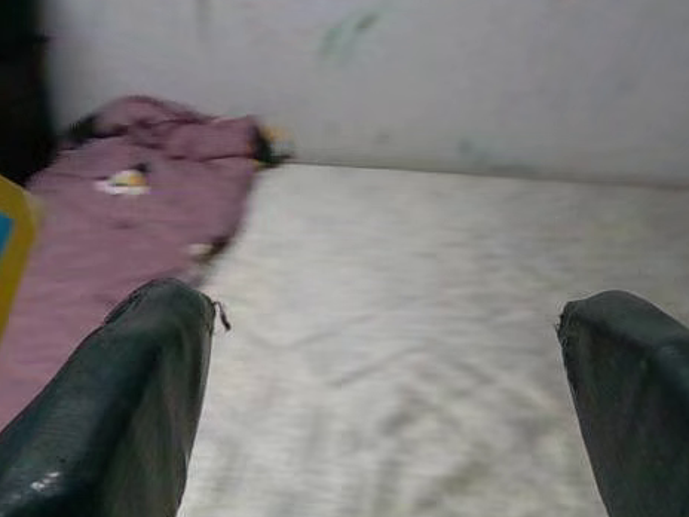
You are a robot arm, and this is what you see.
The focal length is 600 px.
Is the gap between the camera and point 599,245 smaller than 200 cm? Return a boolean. True
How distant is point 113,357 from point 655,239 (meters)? About 1.139 m.
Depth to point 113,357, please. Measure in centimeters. About 6.9 cm.
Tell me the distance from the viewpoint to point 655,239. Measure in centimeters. About 105.5 cm.
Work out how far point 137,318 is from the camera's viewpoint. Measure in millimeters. About 78 mm.
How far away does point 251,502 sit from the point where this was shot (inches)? About 21.4 in.
